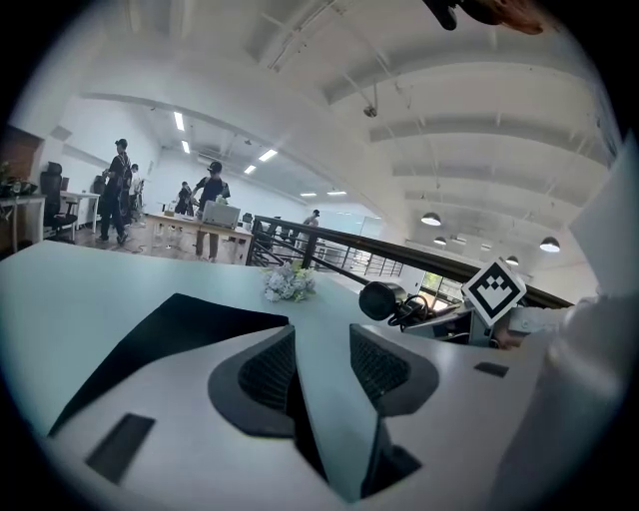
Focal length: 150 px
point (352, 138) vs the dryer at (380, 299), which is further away point (352, 138)
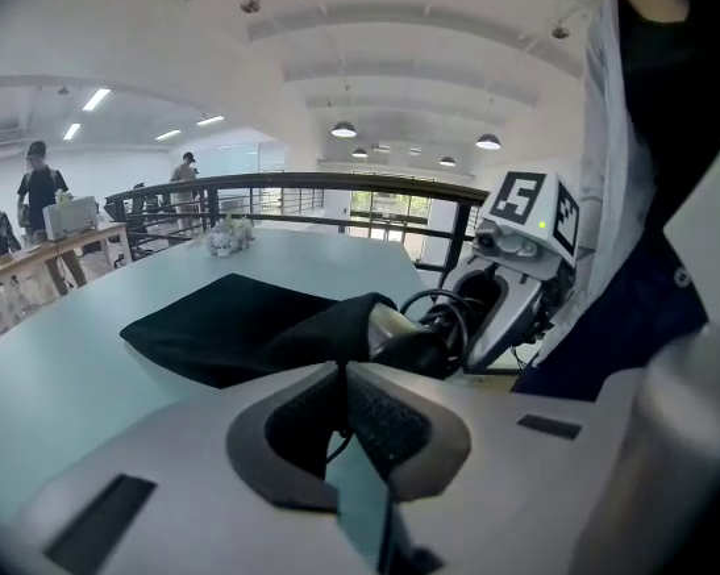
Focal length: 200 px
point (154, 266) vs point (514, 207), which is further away point (154, 266)
